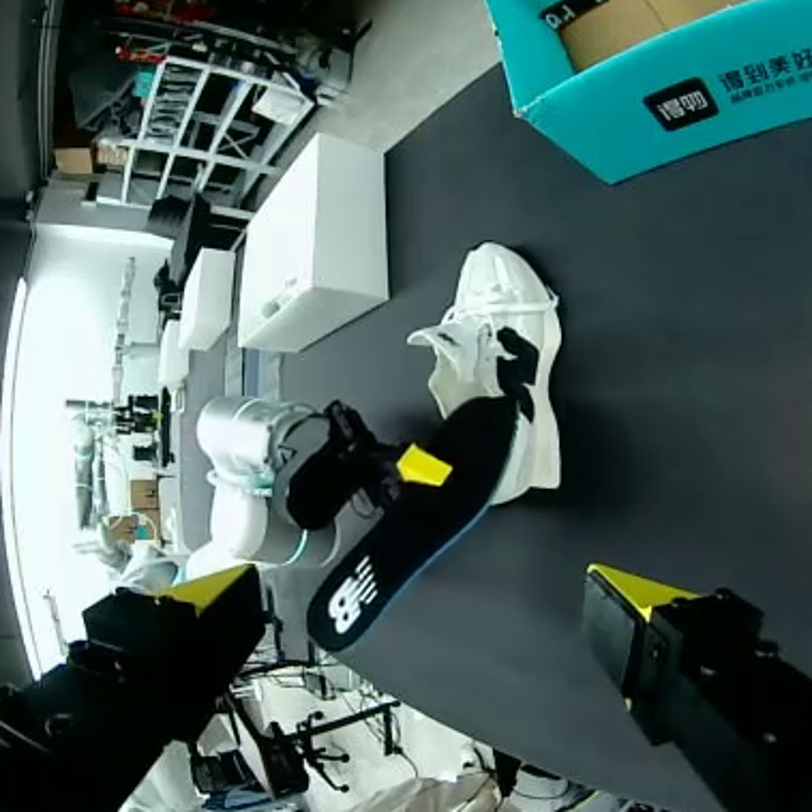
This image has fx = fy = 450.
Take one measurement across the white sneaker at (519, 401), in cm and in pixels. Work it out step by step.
Real size ≈ 25.7 cm
Edge pixels: (461, 273), (557, 485)
Size in the image = √((557 − 461)² + (485 − 273)²) = 233 px
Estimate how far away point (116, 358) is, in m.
3.249
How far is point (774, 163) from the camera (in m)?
0.264
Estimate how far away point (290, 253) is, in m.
0.857
